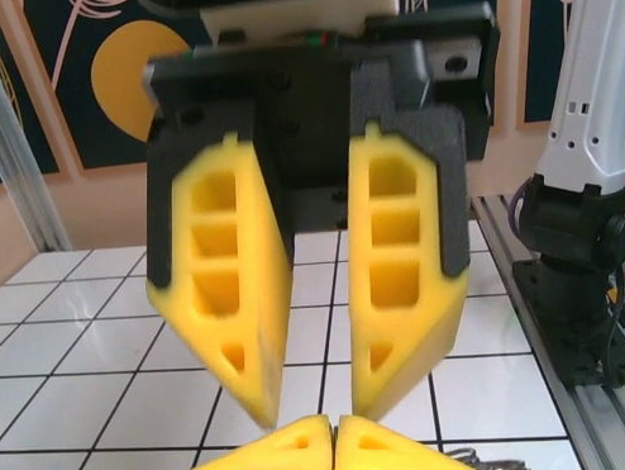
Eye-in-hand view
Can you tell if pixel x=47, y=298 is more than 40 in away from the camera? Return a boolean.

false

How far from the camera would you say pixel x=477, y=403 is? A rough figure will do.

16 in from the camera.

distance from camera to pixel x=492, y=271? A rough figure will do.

Pixel x=492, y=271 sits about 23 in away.

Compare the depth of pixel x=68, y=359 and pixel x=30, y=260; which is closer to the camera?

Pixel x=68, y=359 sits closer.

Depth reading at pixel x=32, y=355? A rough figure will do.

23 in.

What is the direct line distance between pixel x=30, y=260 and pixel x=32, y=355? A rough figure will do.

~11 in

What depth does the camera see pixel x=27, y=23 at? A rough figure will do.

Approximately 29 in.

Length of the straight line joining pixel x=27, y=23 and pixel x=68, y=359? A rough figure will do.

Just about 20 in.

